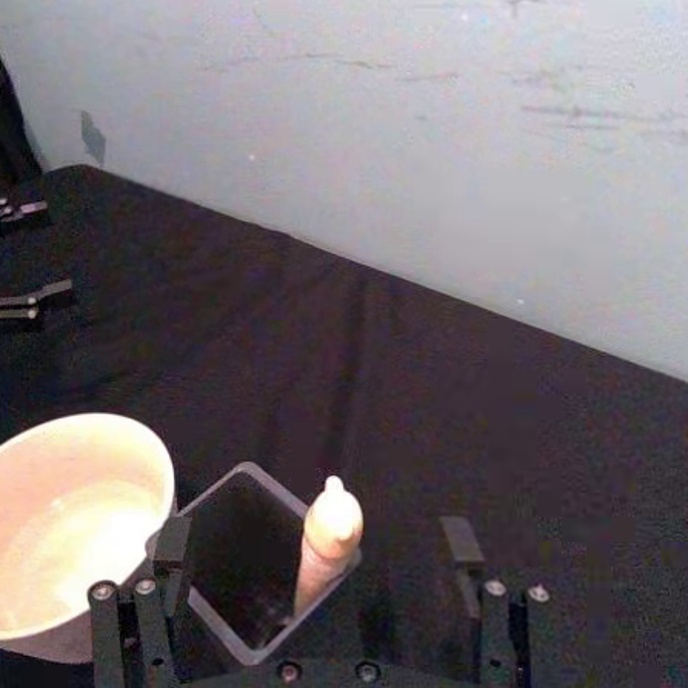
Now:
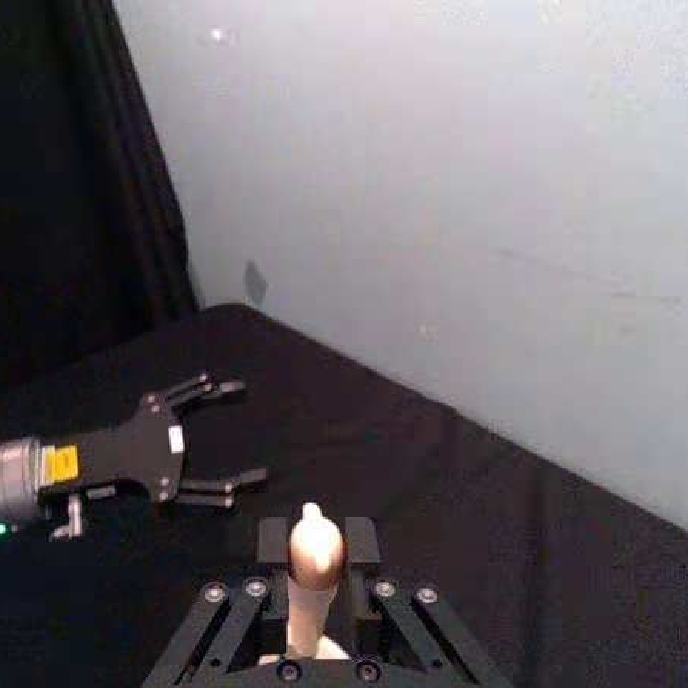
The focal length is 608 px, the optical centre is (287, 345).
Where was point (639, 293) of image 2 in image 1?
[425, 74]
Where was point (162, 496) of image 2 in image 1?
out of view
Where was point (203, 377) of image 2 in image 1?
[3, 201]
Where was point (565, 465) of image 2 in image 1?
[387, 271]
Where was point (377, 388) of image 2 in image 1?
[216, 225]
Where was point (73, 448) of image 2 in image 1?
out of view
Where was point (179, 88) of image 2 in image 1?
out of view
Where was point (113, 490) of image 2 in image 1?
out of view
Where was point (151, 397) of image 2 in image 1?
out of view
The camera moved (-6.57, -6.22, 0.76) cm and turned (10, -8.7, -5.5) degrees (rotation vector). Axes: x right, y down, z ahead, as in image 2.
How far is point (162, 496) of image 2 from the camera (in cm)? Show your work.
In image 1: out of view, so can't triangulate
Estimated depth: about 38.6 cm
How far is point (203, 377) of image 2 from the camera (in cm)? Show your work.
In image 1: (3, 201)
Lens distortion: small
Without the rotation = (3, 201) rotated by (-10, 8.7, 5.5) degrees = (124, 294)
Shift in y = 294 - 377 = -83 px
Pixels from centre = 294 - 345 = -51 px
Depth = (focal length * move down - pixels from centre * move ahead) / shift = (608 * (-6.22) - (-51) * 0.76) / (-83) = (-3781.76 - (-38.76)) / (-83) = -3743 / (-83) = 45.1 cm
